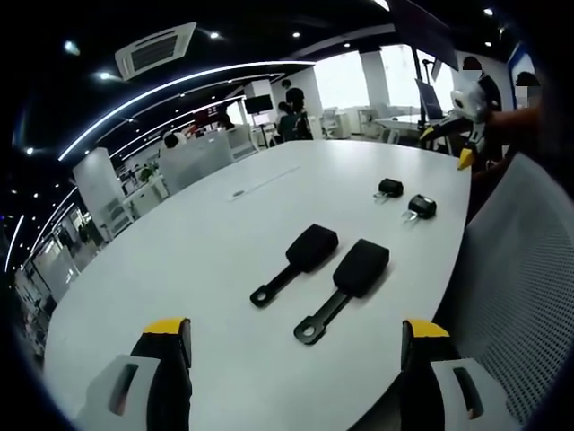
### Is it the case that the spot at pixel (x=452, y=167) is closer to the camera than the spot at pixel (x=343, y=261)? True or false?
False.

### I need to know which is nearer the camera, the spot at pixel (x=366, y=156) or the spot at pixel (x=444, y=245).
The spot at pixel (x=444, y=245).

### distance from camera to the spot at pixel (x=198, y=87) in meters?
About 3.569 m.

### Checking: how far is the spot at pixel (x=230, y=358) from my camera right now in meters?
About 0.182 m.

